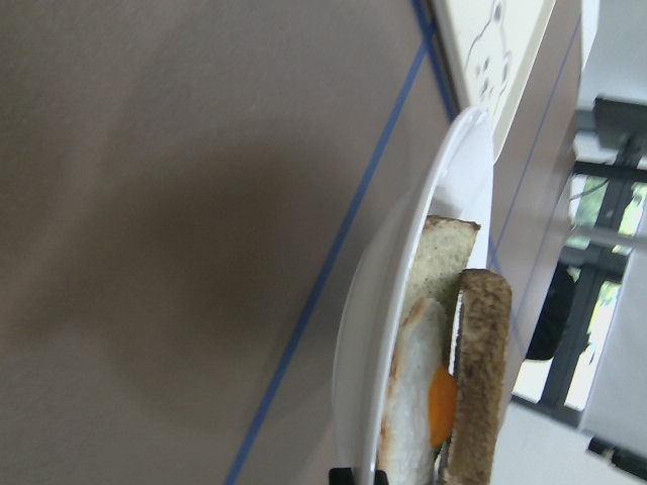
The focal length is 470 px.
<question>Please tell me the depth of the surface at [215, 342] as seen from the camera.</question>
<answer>About 0.199 m.</answer>
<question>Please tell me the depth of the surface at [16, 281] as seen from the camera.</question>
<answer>About 0.127 m.</answer>
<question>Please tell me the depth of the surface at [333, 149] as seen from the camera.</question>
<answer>About 0.238 m.</answer>
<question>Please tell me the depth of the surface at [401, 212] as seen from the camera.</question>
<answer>About 0.170 m.</answer>
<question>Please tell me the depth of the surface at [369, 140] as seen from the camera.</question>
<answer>About 0.268 m.</answer>
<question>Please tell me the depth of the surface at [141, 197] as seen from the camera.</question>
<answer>About 0.152 m.</answer>
